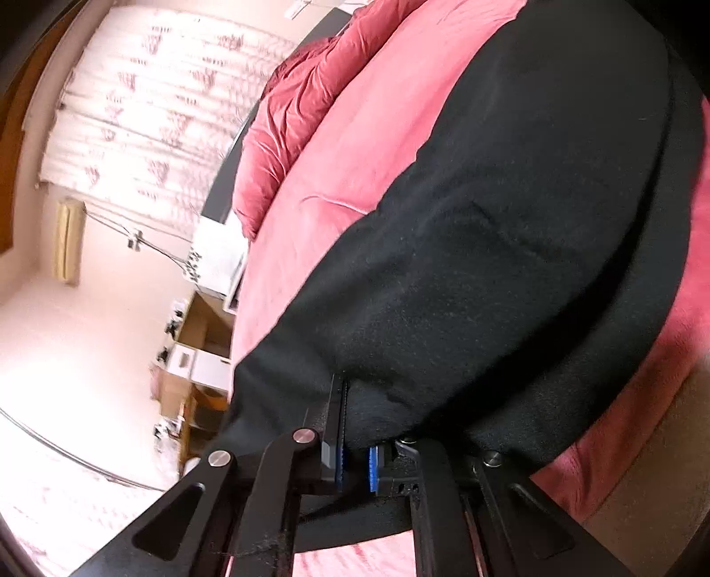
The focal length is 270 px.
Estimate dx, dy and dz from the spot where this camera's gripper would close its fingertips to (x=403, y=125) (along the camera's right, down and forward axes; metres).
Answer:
(0.045, -0.206, 0.082)

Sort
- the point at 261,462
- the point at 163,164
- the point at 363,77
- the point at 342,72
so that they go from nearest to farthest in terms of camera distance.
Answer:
the point at 261,462 < the point at 363,77 < the point at 342,72 < the point at 163,164

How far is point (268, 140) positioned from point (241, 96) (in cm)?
87.3

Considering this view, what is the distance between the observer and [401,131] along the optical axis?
21.1cm

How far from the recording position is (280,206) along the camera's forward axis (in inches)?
27.50

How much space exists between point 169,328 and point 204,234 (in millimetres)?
830

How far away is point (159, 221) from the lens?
160.2 centimetres

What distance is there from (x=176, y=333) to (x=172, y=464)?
37.90 inches

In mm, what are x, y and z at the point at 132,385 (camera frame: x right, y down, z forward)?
(-1655, 569, 1490)

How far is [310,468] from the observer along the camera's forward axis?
70 mm

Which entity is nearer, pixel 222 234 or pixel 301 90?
pixel 301 90

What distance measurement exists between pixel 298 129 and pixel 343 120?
583 mm

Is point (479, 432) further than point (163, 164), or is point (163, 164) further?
point (163, 164)

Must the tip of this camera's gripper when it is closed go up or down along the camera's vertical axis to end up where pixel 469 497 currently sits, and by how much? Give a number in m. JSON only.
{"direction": "down", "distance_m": 0.019}

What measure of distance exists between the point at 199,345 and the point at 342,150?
1960mm

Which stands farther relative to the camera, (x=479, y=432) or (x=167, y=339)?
(x=167, y=339)

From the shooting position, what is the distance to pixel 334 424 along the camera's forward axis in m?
0.09

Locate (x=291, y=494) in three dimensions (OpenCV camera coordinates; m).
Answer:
(-0.016, 0.047, 0.057)

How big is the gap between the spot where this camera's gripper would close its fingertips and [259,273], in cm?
50.4

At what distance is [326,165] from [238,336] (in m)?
0.39

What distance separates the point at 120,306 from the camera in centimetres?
179.7

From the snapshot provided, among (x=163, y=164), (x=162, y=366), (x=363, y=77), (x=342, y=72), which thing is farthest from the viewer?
(x=162, y=366)

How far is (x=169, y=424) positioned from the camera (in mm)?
1414

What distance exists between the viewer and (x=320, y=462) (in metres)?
0.07

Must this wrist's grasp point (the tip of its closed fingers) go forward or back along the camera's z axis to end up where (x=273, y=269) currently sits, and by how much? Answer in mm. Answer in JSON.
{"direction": "forward", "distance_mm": 314}

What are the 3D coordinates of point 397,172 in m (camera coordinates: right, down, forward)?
(0.033, -0.105, 0.192)

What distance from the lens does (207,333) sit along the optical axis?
2101mm
